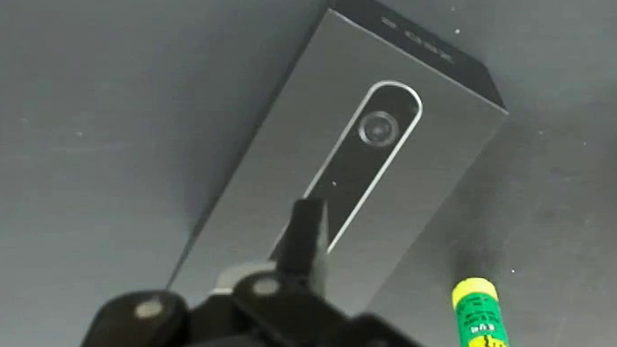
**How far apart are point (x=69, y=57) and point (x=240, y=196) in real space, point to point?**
143 millimetres

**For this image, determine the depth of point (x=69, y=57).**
401 millimetres

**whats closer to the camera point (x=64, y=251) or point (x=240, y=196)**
point (x=240, y=196)

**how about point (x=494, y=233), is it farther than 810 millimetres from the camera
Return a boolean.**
false

